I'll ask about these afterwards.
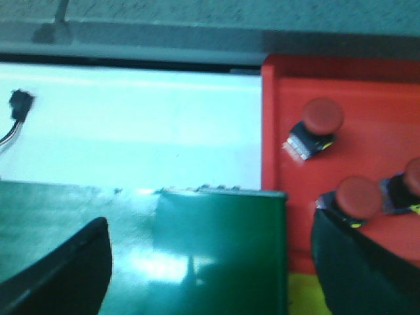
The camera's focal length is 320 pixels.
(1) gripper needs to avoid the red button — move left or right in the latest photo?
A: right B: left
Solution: B
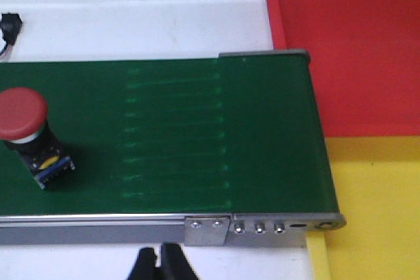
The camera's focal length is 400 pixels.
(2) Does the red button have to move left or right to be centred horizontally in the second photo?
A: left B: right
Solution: B
